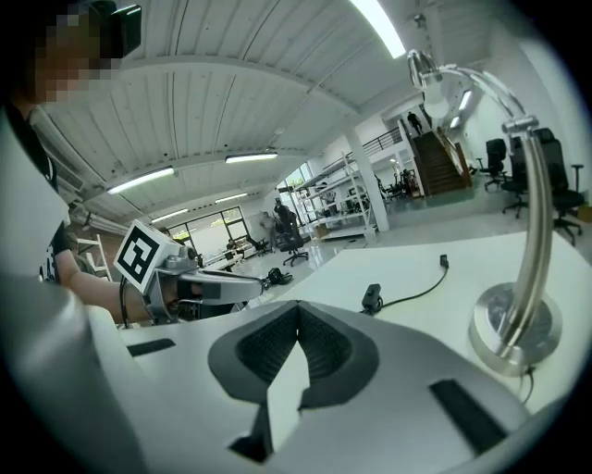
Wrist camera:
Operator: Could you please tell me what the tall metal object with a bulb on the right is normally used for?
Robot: It is a lamp, normally used to light up a desk or work area.
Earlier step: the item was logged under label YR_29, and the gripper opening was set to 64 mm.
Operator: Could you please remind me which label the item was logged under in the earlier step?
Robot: YR_29
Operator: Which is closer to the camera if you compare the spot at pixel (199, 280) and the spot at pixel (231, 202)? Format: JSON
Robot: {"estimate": "spot at pixel (199, 280)"}
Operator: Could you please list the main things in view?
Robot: Lamp, white table, gripper, person, office chairs, shelving, staircase
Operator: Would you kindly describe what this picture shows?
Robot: A wide-angle view past a gripper's jaws shows a white table with a metal lamp on it, a person holding a device with a square black-and-white marker on the left, and a large bright workspace with chairs and stairs behind.
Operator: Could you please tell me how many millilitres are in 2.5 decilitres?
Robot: There are 250 millilitres in 2.5 decilitres.
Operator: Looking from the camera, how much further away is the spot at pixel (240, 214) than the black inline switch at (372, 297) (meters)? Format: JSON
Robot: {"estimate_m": 4.80}
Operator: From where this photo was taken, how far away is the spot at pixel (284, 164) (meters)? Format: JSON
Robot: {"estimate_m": 4.33}
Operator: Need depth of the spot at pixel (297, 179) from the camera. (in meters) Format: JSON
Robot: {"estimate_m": 5.22}
